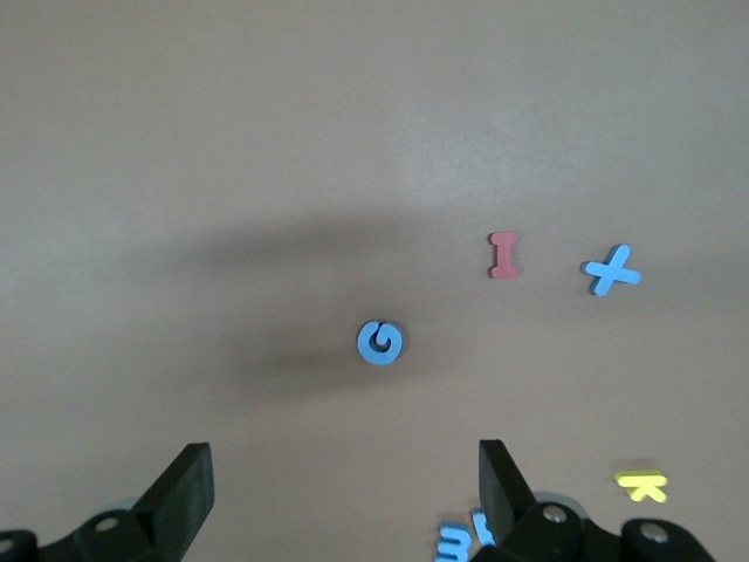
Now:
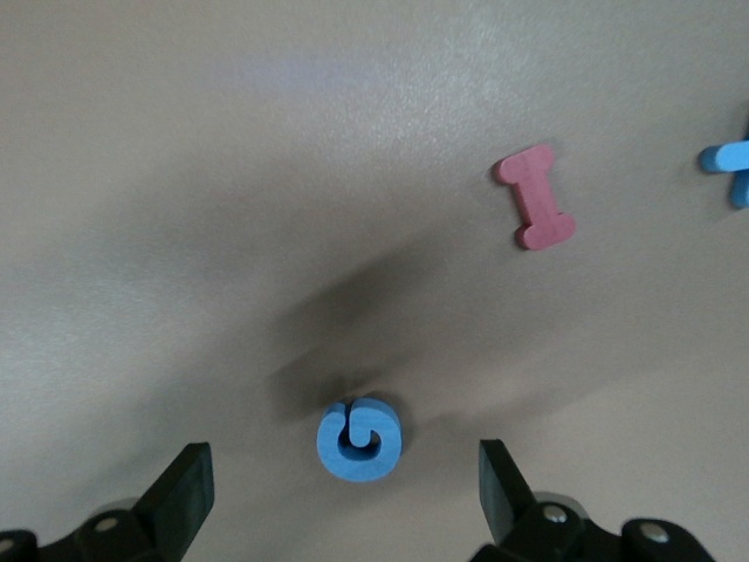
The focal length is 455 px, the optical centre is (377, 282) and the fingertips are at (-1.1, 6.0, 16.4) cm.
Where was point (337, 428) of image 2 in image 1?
[372, 331]
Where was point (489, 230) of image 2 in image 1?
[478, 262]
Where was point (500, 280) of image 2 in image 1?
[476, 287]
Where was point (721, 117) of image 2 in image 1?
[597, 248]
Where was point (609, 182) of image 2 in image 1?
[539, 260]
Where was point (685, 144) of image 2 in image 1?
[577, 255]
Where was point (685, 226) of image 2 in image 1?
[567, 293]
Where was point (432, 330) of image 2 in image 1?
[432, 296]
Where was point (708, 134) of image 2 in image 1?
[589, 255]
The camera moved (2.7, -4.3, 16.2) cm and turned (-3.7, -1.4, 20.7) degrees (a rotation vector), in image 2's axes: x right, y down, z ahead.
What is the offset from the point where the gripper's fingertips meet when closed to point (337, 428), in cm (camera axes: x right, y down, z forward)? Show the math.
In image 1: (372, 331)
Lens distortion: small
Corrected for the turn = (372, 331) rotated by (3.7, 1.4, -20.7) degrees = (395, 299)
Shift in y = 299 - 428 = -129 px
Pixels from centre = 299 - 282 = 17 px
Depth = (focal length * move down - pixels from centre * move ahead) / shift = (455 * (-4.3) - 17 * 16.2) / (-129) = (-1956.5 - 275.4) / (-129) = -2231.9 / (-129) = 17.3 cm
Right of the camera = (x - centre x) * depth / focal length = (337 - 377) * 17.3 / 455 = -1.5 cm
Down from the camera = (y - centre y) * depth / focal length = (428 - 282) * 17.3 / 455 = 5.6 cm
Offset = (right, down, depth) - fingertips = (-1.5, 5.6, 17.3) - (-1.1, 6.0, 16.4) = (-0.4, -0.4, 0.9) cm
Between the fingers? maybe
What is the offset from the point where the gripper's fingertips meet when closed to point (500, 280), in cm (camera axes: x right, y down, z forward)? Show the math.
In image 1: (476, 287)
Lens distortion: small
Corrected for the turn = (476, 287) rotated by (3.7, 1.4, -20.7) degrees = (478, 220)
Shift in y = 220 - 280 = -60 px
Pixels from centre = 220 - 282 = -62 px
Depth = (focal length * move down - pixels from centre * move ahead) / shift = (455 * (-4.3) - (-62) * 16.2) / (-60) = (-1956.5 - (-1004.4)) / (-60) = -952.1 / (-60) = 15.9 cm
Right of the camera = (x - centre x) * depth / focal length = (500 - 377) * 15.9 / 455 = 4.3 cm
Down from the camera = (y - centre y) * depth / focal length = (280 - 282) * 15.9 / 455 = -0.1 cm
Offset = (right, down, depth) - fingertips = (4.3, -0.1, 15.9) - (-1.1, 6.0, 16.4) = (5.4, -6.1, -0.5) cm
Between the fingers? no
